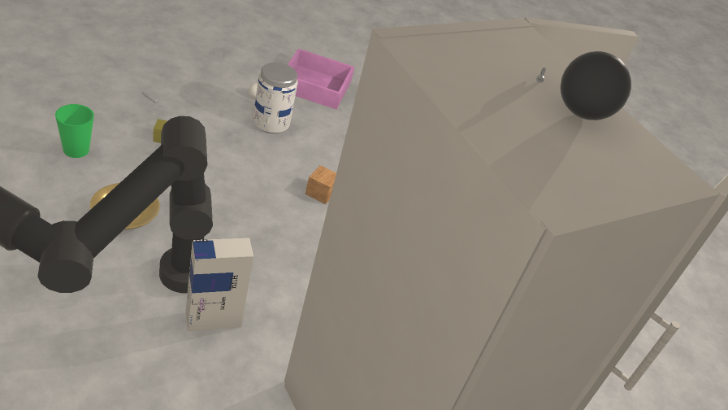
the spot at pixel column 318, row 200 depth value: 1.56 m
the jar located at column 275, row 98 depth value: 1.62 m
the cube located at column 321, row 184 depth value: 1.53 m
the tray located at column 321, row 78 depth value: 1.89 m
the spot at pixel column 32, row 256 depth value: 1.03 m
